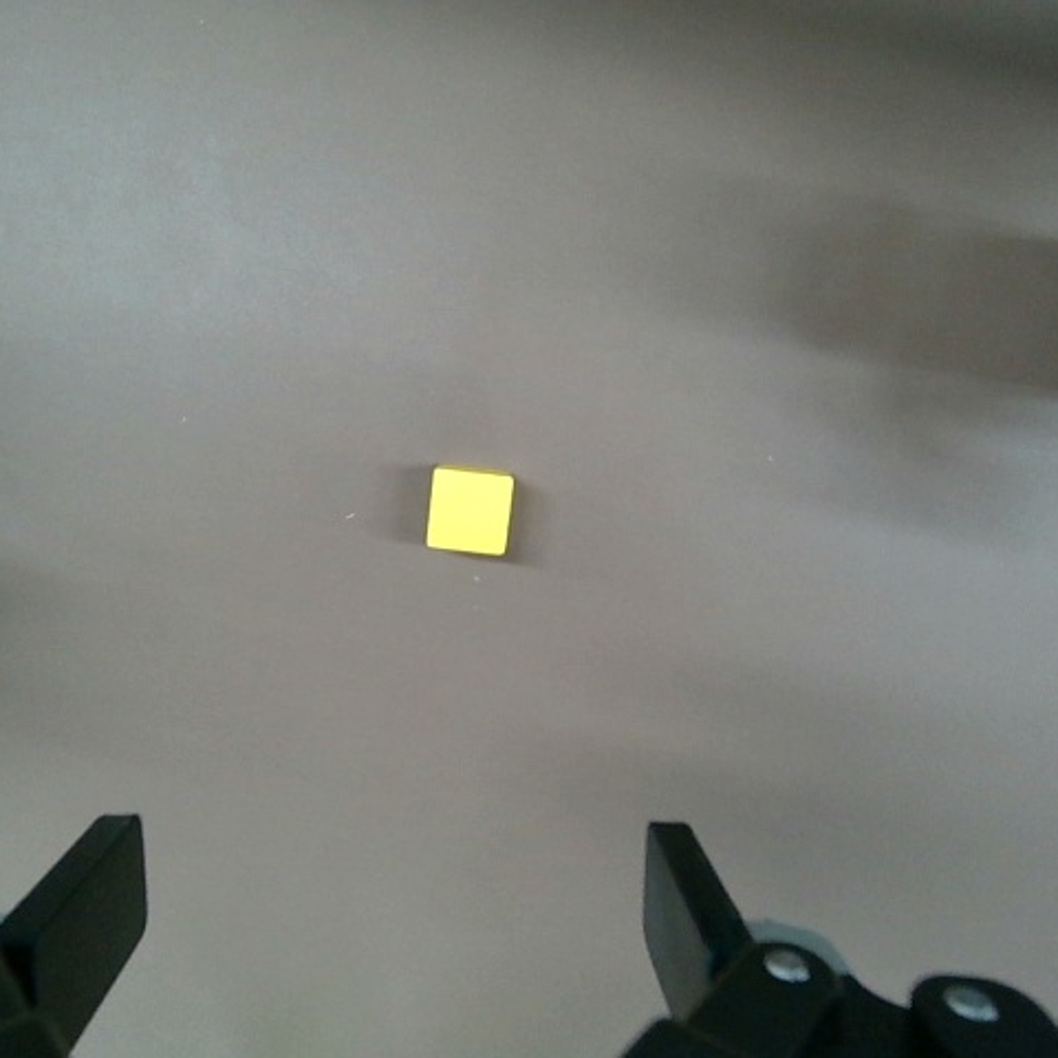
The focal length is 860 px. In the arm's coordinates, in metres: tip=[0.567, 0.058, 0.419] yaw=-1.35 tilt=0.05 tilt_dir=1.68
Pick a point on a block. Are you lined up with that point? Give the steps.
Block: at (472, 512)
Where the gripper would land: (470, 552)
Error right in the image: about 0.003 m
Error up in the image: about 0.030 m
Image right, in the arm's axes = (cos(yaw), sin(yaw)) = (cos(-1.35), sin(-1.35)) = (0.219, -0.976)
Image up, in the arm's axes = (-sin(yaw), cos(yaw)) = (0.976, 0.219)
Move = error right * image right + error up * image up = 0.003 * (0.219, -0.976) + 0.030 * (0.976, 0.219) = (0.030, 0.004) m
Goal = tip + move = (0.567, 0.058) + (0.030, 0.004) = (0.597, 0.062) m
Length of the move = sqrt(0.030^2 + 0.004^2) = 0.030 m
Lined up (within 0.02 m)? 0.030 >= 0.02, so no
